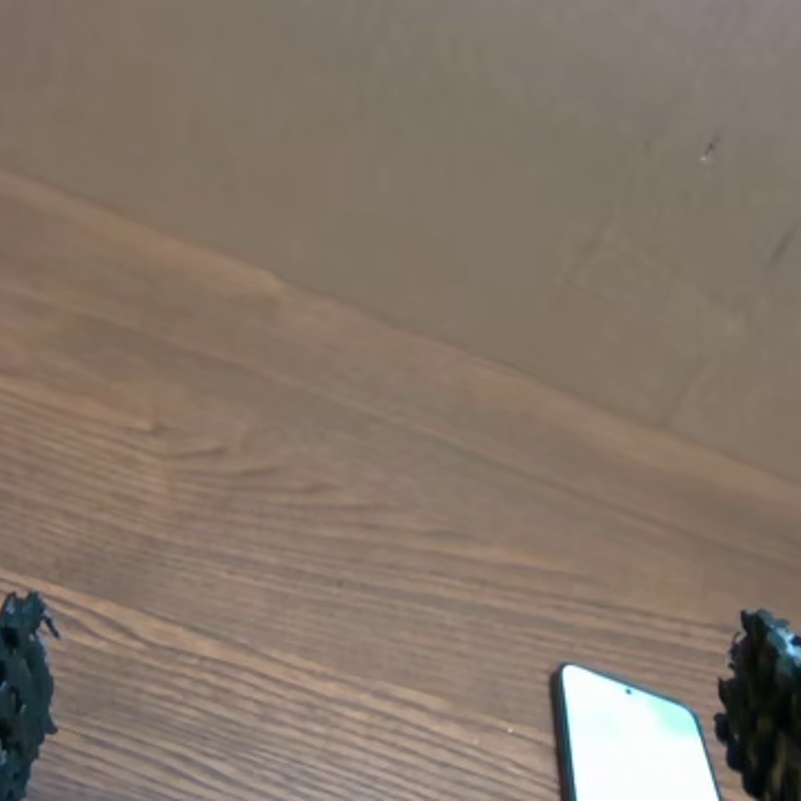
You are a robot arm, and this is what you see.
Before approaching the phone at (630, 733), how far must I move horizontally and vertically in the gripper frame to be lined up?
Right: 107 mm, down: 209 mm

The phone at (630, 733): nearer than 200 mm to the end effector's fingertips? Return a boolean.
False

